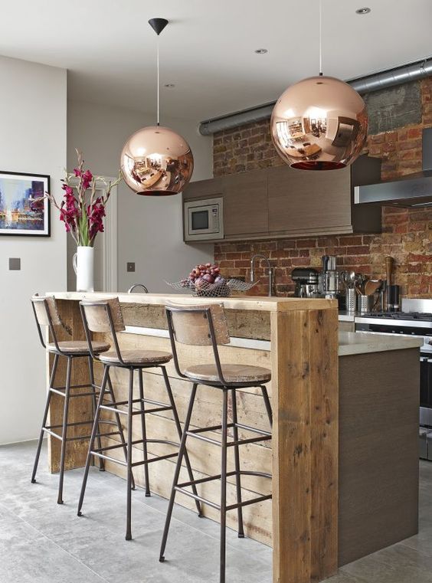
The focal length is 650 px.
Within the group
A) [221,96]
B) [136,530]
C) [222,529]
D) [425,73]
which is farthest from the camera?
[221,96]

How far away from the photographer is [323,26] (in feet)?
13.4

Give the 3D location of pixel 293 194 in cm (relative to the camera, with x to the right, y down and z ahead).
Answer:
(65, -81, 544)

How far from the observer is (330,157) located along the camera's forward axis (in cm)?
257

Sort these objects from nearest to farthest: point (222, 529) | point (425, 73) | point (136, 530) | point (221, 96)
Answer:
1. point (222, 529)
2. point (136, 530)
3. point (425, 73)
4. point (221, 96)

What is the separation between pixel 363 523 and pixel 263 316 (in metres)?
0.99

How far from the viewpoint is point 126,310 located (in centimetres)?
394

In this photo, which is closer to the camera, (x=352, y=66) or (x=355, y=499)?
(x=355, y=499)

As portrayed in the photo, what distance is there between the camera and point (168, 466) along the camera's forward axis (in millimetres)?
3539

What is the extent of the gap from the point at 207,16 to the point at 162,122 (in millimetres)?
2539

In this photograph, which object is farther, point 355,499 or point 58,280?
point 58,280

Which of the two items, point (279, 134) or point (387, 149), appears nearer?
point (279, 134)

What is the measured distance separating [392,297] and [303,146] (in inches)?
111

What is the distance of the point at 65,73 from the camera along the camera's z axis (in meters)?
5.00

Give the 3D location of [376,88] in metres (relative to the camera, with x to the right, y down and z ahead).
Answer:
(1.25, -1.58, 5.06)

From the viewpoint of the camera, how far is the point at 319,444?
259 centimetres

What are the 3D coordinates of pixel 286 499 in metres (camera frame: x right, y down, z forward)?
(0.27, 0.80, 2.49)

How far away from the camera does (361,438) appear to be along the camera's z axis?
9.05 feet

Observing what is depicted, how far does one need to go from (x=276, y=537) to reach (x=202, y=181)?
4382 millimetres

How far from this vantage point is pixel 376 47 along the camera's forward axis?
176 inches

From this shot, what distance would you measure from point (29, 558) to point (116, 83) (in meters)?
3.84

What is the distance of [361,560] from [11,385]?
297cm

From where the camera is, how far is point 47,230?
4.93m
